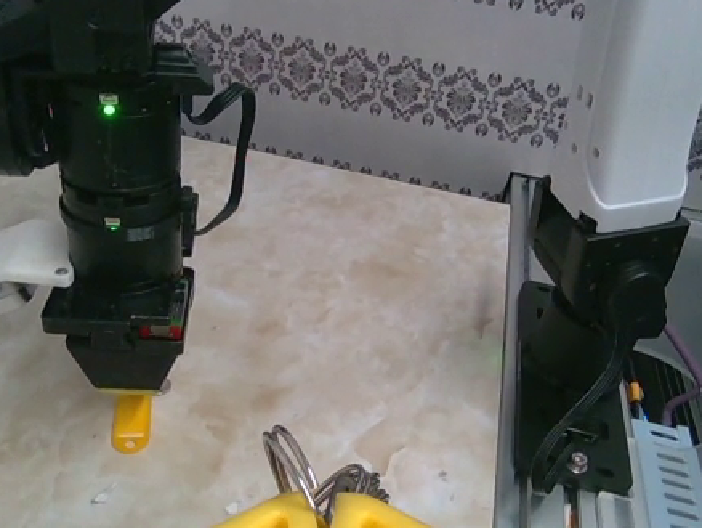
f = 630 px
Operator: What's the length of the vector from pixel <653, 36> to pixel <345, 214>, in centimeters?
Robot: 34.9 cm.
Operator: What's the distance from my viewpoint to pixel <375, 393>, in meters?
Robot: 0.426 m.
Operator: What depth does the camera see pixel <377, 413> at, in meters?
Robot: 0.413 m.
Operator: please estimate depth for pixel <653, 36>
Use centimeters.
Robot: 29.8 cm.
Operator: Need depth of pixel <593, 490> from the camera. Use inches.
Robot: 15.0 in.
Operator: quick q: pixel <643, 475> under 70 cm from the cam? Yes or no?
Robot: Yes.
